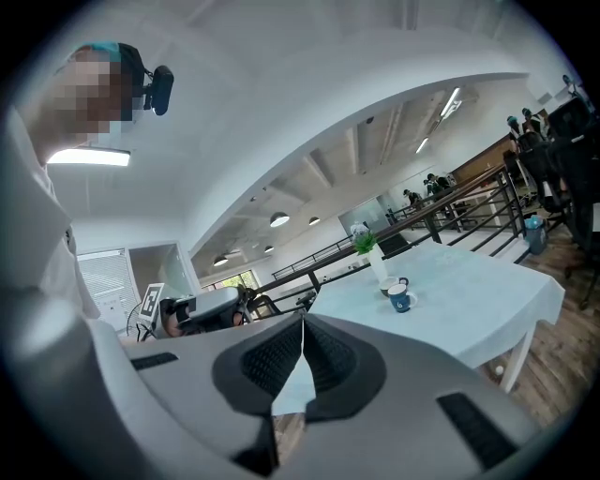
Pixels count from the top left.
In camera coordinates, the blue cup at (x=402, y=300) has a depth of 0.43 m.
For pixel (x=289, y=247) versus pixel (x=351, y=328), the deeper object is pixel (x=289, y=247).
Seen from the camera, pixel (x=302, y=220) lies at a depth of 5.79 m.
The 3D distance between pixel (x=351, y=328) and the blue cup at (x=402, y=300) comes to 0.52 m.
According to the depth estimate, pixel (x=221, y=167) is 1.86 m from the camera.
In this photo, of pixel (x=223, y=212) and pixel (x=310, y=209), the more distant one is pixel (x=310, y=209).
